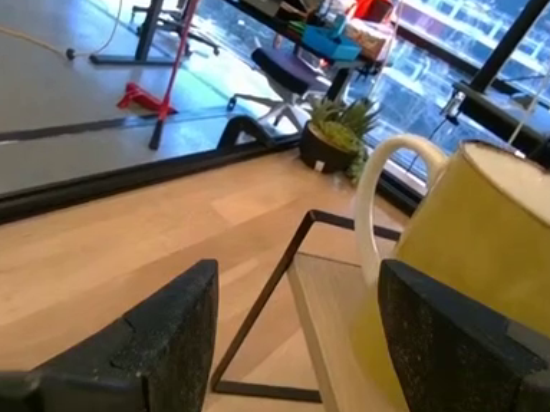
Prompt: Would turning the camera right swing it toward or away from the handle at x=414, y=142?
Response: toward

Prompt: With the camera looking straight north, which compass direction, west or east, leads from the mug at x=510, y=234 toward the handle at x=414, y=142?
Response: west

Prompt: On which side should I place a label so it sits over the mug at x=510, y=234, left or right?
Response: right

